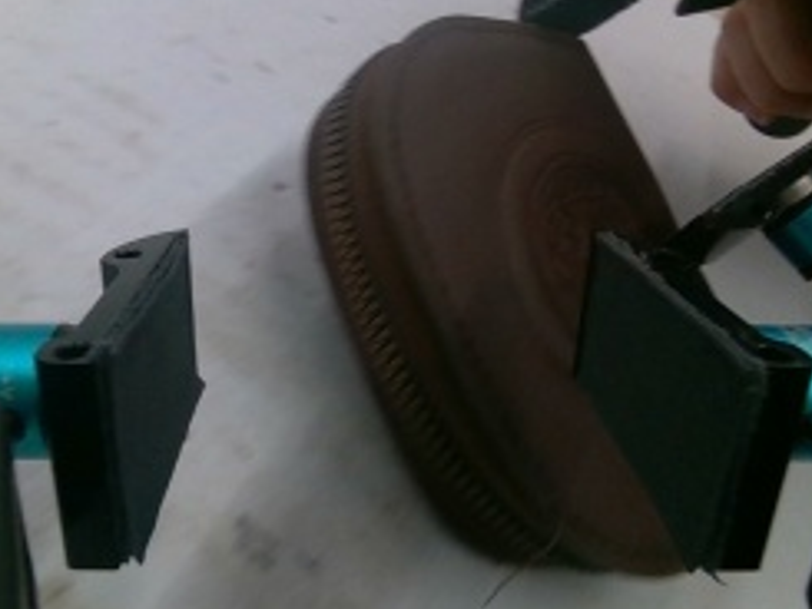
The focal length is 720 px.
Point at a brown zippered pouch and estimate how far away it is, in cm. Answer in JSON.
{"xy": [478, 167], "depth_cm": 12.4}
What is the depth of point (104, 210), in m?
0.147
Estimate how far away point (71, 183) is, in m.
0.148
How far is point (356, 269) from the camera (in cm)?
12.3
